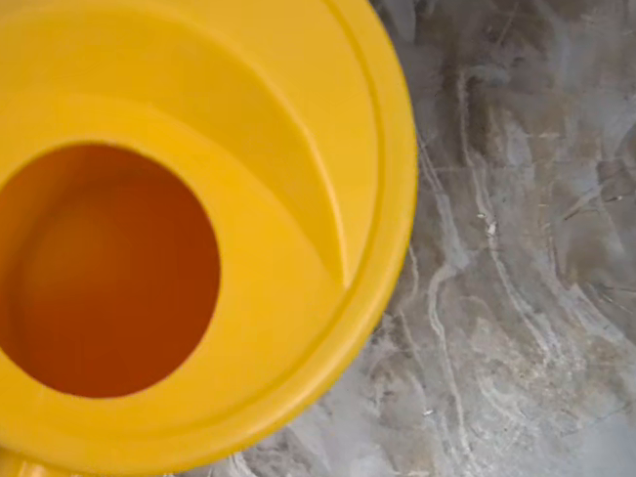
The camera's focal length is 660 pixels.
Query: Camera-to-spot at pixel (421, 57) range? Roughly is fine.
Result: Roughly 0.26 metres.
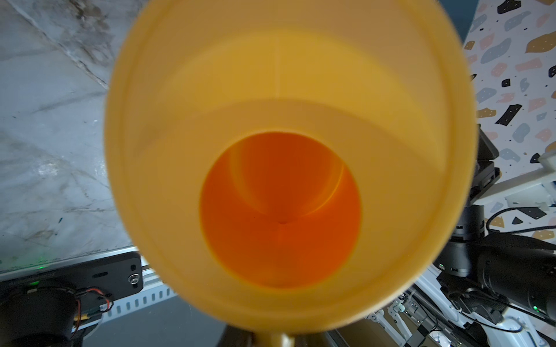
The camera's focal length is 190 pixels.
Query: Camera-to-spot at pixel (471, 48) range? Roughly is fine.
Result: Roughly 0.56 metres.
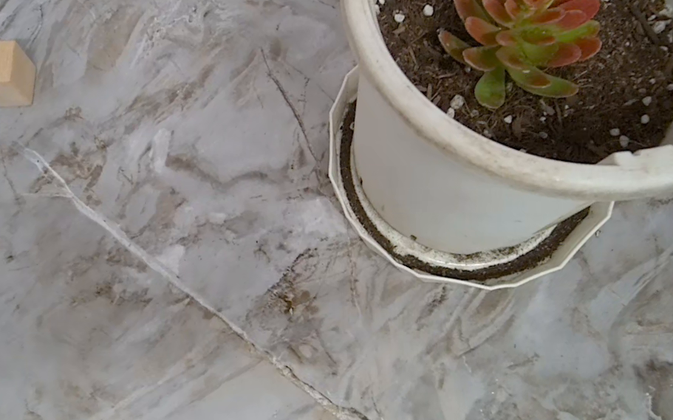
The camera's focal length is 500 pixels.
Query: Camera-to-small wooden cube at (4, 74) range? Roughly is fine.
Result: Roughly 0.31 metres.
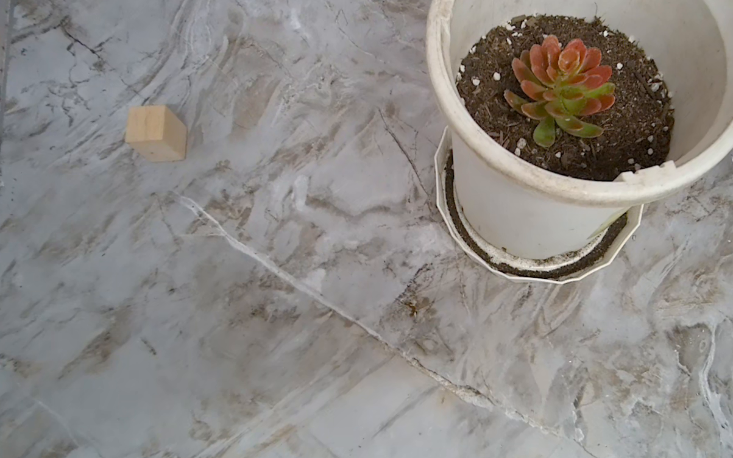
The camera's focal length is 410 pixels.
Query: Camera-to-spot at pixel (493, 312) range? Roughly is fine.
Result: Roughly 0.29 metres.
